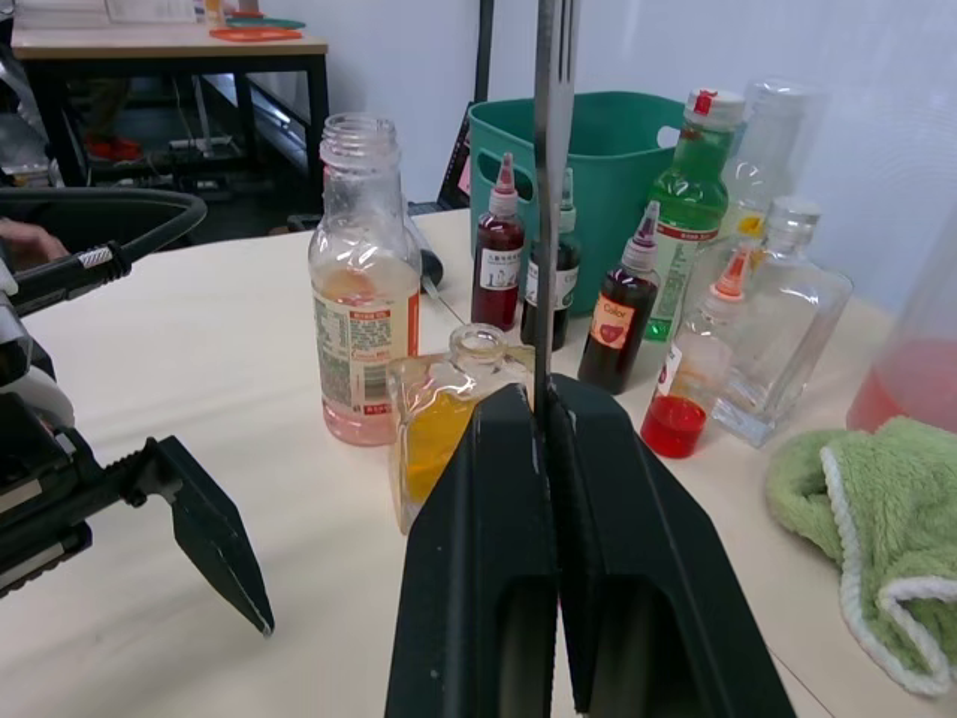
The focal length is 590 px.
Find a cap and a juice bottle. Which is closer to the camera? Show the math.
Cap: pixel (709, 108), depth ≈ 40.1 cm
Juice bottle: pixel (364, 258), depth ≈ 30.5 cm
Depths: 30.5 < 40.1
Answer: juice bottle
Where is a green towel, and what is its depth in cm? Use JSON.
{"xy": [869, 497], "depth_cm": 29.8}
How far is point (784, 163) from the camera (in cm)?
45.3
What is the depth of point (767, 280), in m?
0.347
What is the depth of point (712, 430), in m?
0.419
